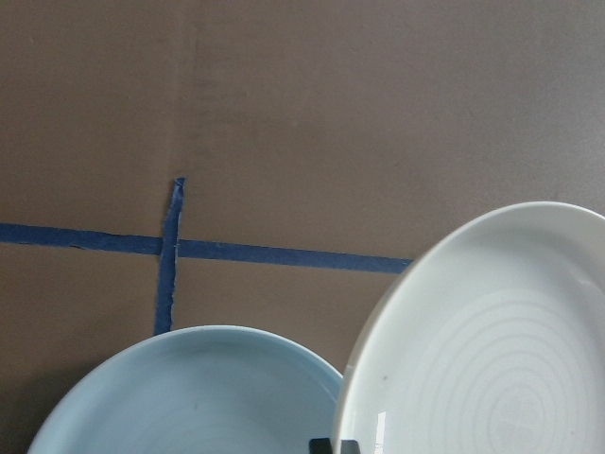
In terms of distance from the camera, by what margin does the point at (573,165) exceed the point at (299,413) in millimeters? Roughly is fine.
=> About 74 millimeters.
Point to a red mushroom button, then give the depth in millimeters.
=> Red mushroom button not found.
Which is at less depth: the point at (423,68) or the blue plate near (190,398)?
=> The blue plate near (190,398).
